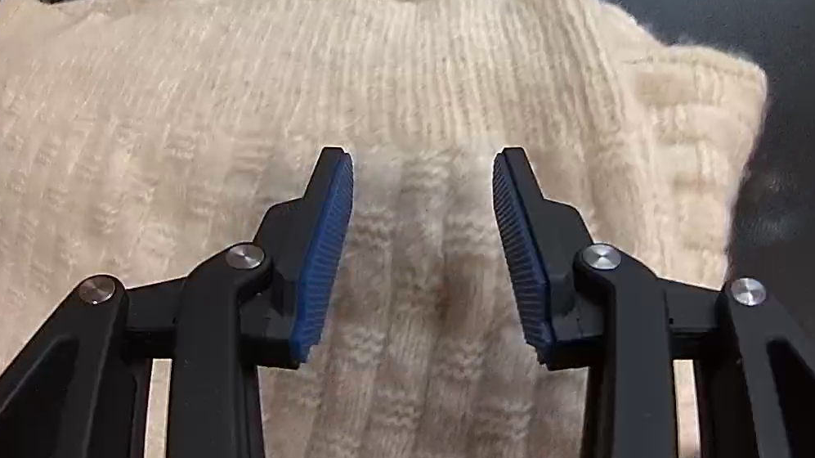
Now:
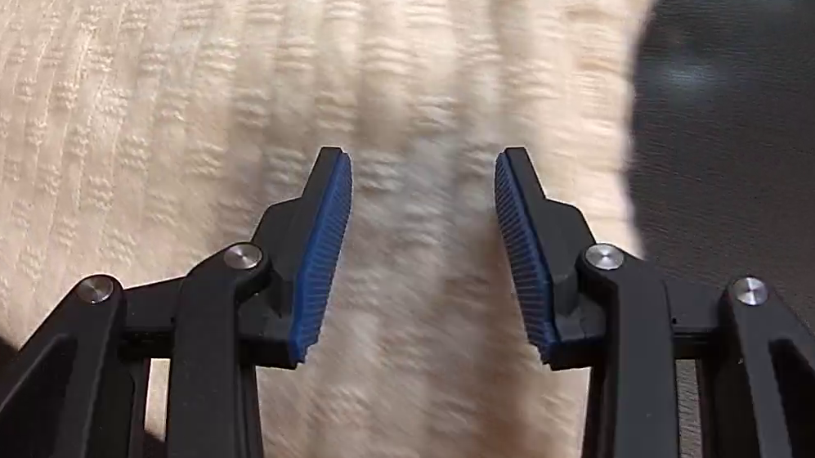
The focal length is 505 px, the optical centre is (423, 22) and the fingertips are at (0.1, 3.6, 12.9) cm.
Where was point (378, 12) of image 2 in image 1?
[463, 183]
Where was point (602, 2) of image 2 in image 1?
[706, 170]
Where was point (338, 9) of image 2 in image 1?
[418, 176]
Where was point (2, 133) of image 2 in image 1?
[28, 237]
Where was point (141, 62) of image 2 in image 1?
[188, 201]
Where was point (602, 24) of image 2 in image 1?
[707, 196]
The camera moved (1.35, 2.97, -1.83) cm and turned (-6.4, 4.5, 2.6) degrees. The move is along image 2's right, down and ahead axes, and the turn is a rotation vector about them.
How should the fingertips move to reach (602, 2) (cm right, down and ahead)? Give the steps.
In image 1: (706, 170)
Lens distortion: too large to triangulate
Depth ≈ 16.1 cm
Right of the camera ≈ 6.0 cm
Down from the camera ≈ -0.7 cm
Offset = (right, down, depth) - fingertips = (6.0, -0.7, 16.1) - (0.1, 3.6, 12.9) = (5.9, -4.3, 3.2) cm
Is that point where the fingertips would close? no
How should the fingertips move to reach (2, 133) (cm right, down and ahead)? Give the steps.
In image 1: (28, 237)
Lens distortion: too large to triangulate
Depth ≈ 16.2 cm
Right of the camera ≈ -18.8 cm
Down from the camera ≈ 5.0 cm
Offset = (right, down, depth) - fingertips = (-18.8, 5.0, 16.2) - (0.1, 3.6, 12.9) = (-18.9, 1.4, 3.3) cm
Is that point where the fingertips would close? no
